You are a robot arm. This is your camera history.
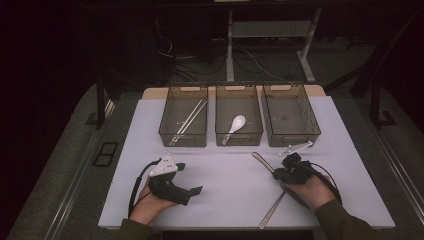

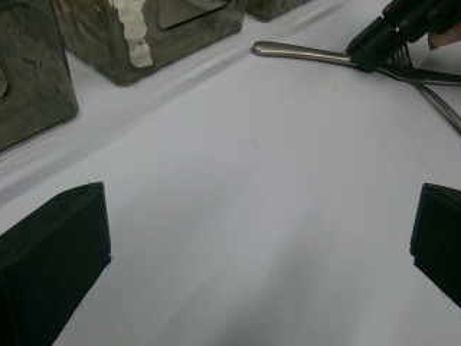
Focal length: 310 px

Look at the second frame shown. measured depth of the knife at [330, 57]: 292 millimeters
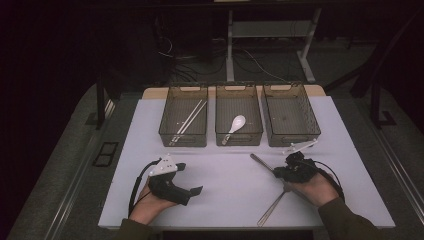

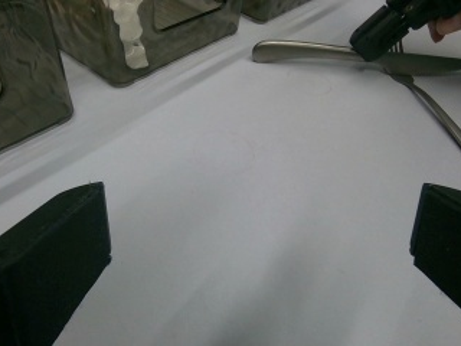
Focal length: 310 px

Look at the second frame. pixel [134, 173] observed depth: 182 millimeters
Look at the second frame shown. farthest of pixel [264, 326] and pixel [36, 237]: pixel [264, 326]
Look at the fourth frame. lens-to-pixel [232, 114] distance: 231 millimeters
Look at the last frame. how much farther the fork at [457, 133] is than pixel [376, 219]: 64 millimeters
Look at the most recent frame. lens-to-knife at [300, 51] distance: 288 millimeters
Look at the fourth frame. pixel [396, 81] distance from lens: 301 millimeters
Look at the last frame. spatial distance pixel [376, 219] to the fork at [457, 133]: 131 millimeters
